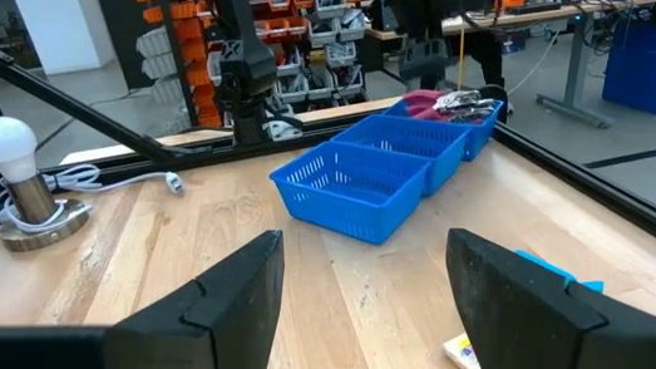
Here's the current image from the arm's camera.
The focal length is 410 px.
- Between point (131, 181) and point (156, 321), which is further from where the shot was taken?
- point (131, 181)
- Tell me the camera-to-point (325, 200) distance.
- 41.8 centimetres
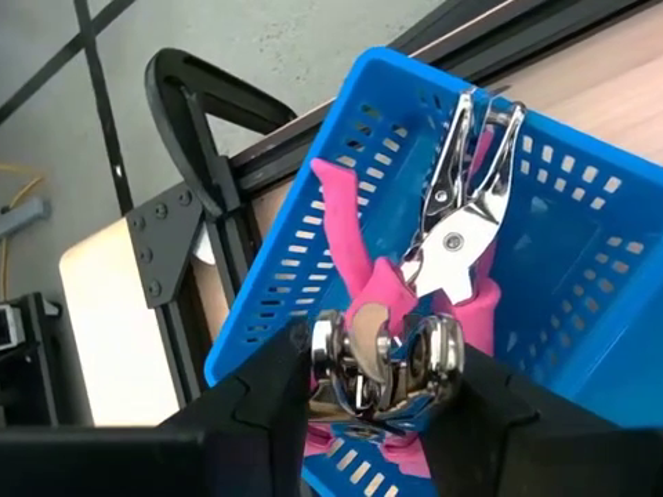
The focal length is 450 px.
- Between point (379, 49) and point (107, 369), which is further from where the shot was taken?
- point (107, 369)
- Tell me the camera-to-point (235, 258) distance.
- 22.5 centimetres
